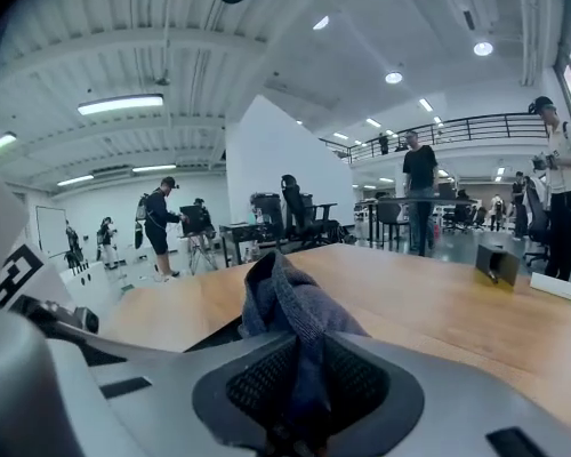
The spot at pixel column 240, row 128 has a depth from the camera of 3.04 meters.
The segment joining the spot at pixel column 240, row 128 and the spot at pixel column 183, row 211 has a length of 1.79 meters.
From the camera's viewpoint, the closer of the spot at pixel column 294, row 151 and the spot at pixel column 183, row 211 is the spot at pixel column 183, row 211.
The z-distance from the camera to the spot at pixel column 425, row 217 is 1.08 meters.
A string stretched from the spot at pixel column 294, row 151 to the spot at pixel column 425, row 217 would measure 3.35 meters.
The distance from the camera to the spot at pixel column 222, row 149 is 4.02 meters.
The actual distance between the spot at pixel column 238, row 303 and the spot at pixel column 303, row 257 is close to 0.40 meters.
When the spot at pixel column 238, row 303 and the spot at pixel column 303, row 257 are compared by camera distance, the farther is the spot at pixel column 303, row 257.
